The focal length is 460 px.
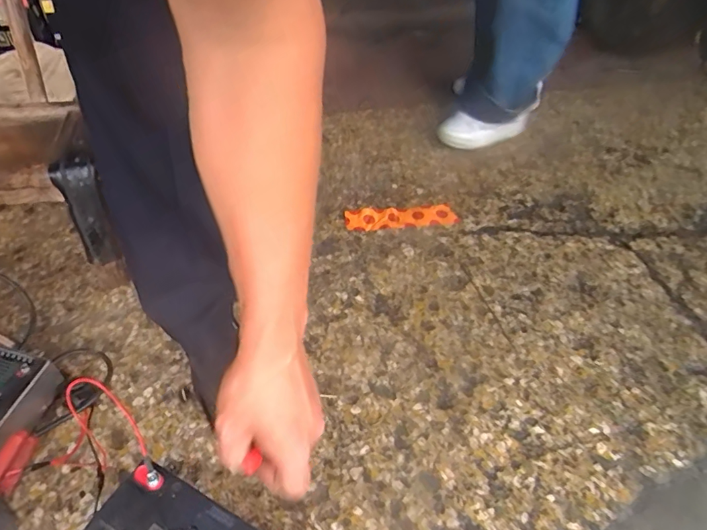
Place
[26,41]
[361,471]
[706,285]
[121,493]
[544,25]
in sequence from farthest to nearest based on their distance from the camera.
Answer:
[544,25], [706,285], [26,41], [361,471], [121,493]

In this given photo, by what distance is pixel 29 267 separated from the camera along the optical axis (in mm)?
743

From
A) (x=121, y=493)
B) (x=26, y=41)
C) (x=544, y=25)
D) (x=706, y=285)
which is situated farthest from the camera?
(x=544, y=25)

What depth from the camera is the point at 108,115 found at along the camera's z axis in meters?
0.400

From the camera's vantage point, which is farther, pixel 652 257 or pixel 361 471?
pixel 652 257

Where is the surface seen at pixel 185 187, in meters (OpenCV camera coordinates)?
(-0.162, -0.074, 0.422)

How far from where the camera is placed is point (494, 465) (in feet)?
1.948

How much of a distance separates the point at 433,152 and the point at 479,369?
0.583 metres

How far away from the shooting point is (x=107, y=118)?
1.326ft

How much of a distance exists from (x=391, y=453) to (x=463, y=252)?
0.416 m

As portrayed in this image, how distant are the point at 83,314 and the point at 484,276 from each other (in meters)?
0.671

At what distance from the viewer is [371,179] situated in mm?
1025

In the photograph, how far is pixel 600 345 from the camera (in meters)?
0.742

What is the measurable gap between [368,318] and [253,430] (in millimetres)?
427

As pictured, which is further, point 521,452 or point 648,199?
point 648,199

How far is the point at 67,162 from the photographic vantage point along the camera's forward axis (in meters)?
0.588

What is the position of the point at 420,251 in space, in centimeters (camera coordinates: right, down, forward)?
(12.0, -2.5, 86.8)

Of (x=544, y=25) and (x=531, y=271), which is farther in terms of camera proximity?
(x=544, y=25)

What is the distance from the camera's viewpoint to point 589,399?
67.6cm

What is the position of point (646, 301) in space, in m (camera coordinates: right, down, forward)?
(0.485, 0.061, 0.824)

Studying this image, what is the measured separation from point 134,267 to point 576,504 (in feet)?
1.987

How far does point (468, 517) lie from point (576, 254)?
0.550 metres

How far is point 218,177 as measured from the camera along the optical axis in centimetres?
29.8
